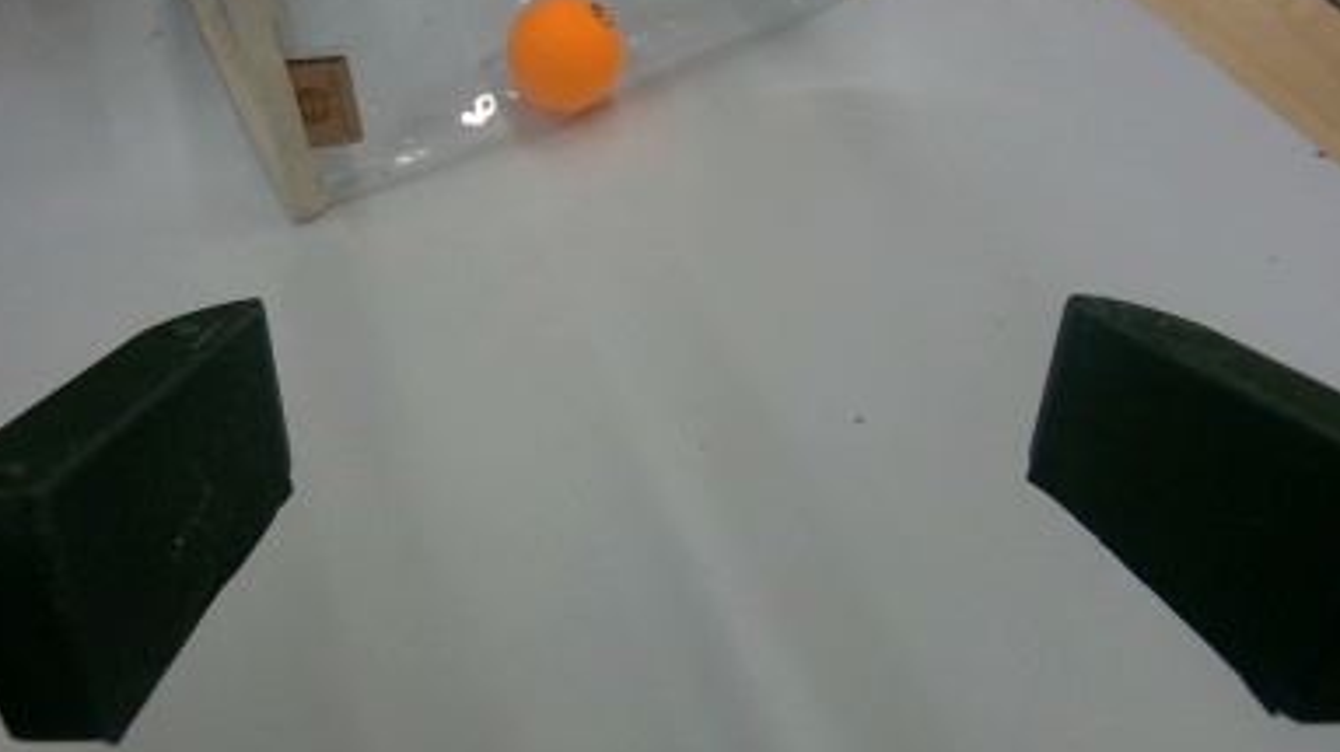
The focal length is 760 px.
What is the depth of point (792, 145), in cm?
27.2
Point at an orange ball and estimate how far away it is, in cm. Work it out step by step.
Position in the image: (565, 50)
Endpoints: (516, 75), (613, 26)
Span in pixels = √((613 - 516)² + (75 - 26)²) = 109 px
Physical span ≈ 3.7 cm
Distance = focal length × physical span / span in pixels = 760 × 3.7 / 109 = 25.8 cm
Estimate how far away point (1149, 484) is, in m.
0.075
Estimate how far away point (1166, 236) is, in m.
0.251
